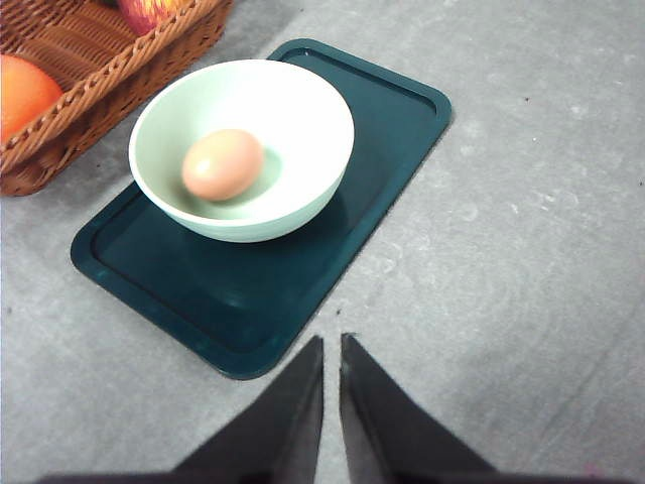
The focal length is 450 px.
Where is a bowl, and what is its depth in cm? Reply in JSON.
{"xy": [283, 103], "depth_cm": 31.4}
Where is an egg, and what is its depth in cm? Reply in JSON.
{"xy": [223, 163], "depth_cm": 28.5}
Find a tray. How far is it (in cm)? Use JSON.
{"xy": [236, 301], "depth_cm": 28.3}
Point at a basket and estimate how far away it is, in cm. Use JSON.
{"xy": [108, 70], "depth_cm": 30.3}
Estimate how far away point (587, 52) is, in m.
0.40
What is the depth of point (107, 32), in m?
0.41
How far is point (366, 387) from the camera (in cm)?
9.3
